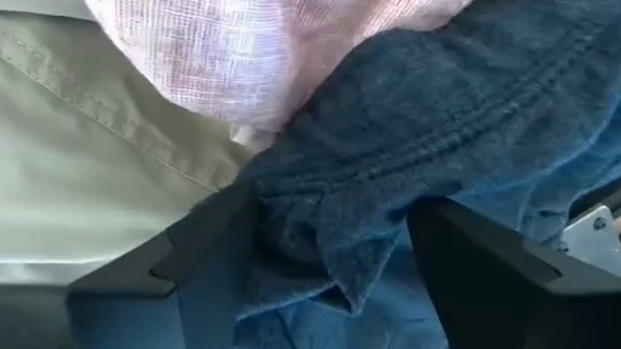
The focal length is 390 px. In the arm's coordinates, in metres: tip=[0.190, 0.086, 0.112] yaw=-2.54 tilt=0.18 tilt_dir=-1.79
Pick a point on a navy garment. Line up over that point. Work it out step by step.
Navy garment: pixel (335, 210)
Where the gripper would land: (334, 205)
Gap right in the picture: about -0.003 m
Gap up in the picture: about 0.004 m
Picture right, in the arm's axes = (cos(yaw), sin(yaw)) = (cos(-2.54), sin(-2.54)) = (-0.824, -0.566)
Picture up, in the arm's axes = (-sin(yaw), cos(yaw)) = (0.566, -0.824)
Move = gap right * picture right + gap up * picture up = -0.003 * (-0.824, -0.566) + 0.004 * (0.566, -0.824) = (0.005, -0.002) m
New position = tip + move = (0.190, 0.086) + (0.005, -0.002) = (0.195, 0.084) m
Distance to move = sqrt(0.005^2 + (-0.002)^2) = 0.005 m
Lined up before moving (within 0.02 m)? 0.005 < 0.02, so yes
